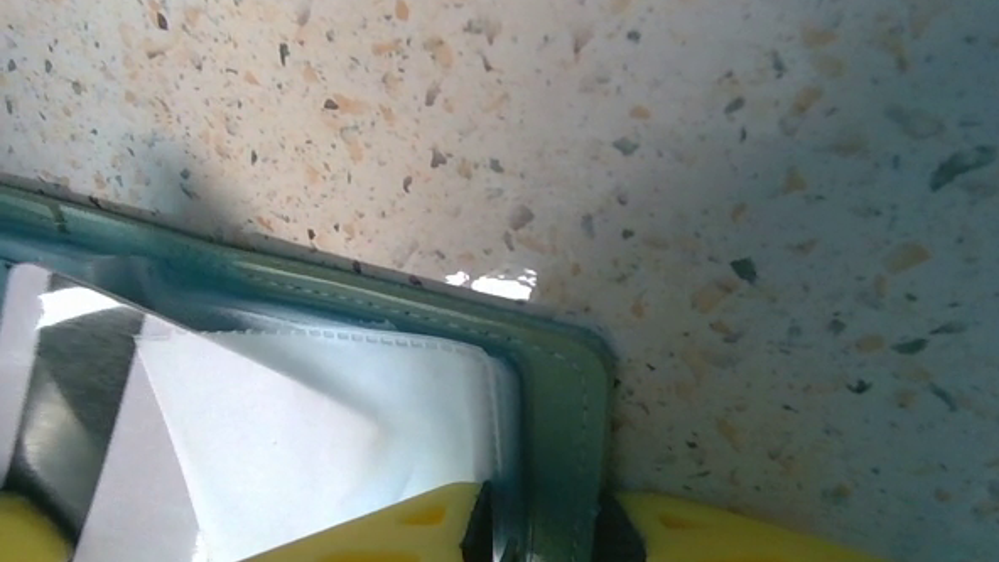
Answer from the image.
Give me the side offset to the pale sheet @ (287,431), measured from the fingertips. Answer in meters.
0.041m to the left.
How much higher or lower than the tool line is the pale sheet @ (287,431), as seen by the wrist camera? Answer in meters.
0.004m up.
